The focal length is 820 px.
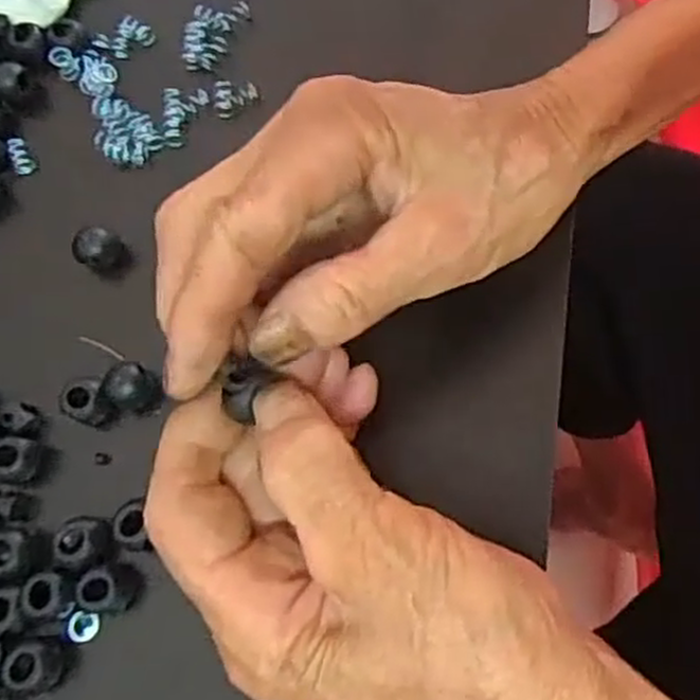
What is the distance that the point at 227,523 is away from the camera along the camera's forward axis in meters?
0.221

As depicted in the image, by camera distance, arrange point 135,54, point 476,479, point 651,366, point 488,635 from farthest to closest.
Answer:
point 651,366, point 135,54, point 476,479, point 488,635

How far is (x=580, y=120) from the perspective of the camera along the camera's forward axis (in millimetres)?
231

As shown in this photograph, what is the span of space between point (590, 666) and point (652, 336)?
353 mm

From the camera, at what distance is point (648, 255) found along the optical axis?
505mm

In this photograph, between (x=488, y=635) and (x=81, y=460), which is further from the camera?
(x=81, y=460)

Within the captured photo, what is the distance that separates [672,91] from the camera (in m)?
0.248

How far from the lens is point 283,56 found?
0.334m

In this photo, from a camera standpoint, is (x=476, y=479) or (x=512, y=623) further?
(x=476, y=479)

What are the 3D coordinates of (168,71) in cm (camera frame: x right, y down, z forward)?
(-7.2, -11.3, 33.3)

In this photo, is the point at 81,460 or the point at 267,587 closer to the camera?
the point at 267,587

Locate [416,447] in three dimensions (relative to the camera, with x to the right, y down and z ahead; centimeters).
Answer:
(2.5, 3.4, 29.9)

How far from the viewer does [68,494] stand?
29.6 centimetres

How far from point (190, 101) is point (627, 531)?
1.851 ft

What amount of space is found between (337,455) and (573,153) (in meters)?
0.109

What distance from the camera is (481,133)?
0.217 m

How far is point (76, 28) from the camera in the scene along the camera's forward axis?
33.0 centimetres

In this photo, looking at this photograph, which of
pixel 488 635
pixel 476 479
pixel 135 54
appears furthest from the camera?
pixel 135 54

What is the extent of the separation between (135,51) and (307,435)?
0.205 metres

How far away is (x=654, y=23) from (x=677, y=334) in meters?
0.313

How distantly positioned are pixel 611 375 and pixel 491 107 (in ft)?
1.112

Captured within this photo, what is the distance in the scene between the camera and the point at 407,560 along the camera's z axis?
0.631 ft

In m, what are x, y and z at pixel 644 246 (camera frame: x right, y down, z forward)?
(0.190, -0.067, 0.504)
